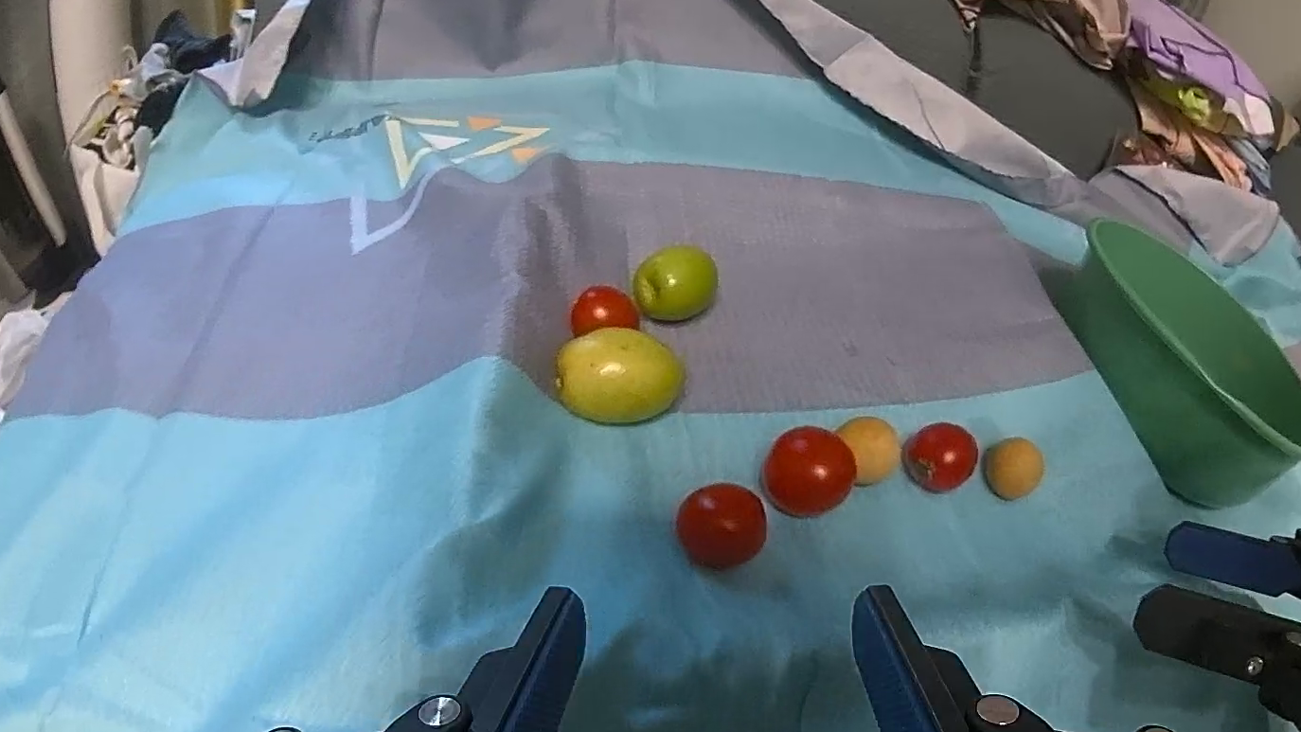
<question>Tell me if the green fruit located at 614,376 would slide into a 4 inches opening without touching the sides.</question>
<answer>Yes</answer>
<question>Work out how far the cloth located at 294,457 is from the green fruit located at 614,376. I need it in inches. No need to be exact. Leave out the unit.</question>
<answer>5</answer>
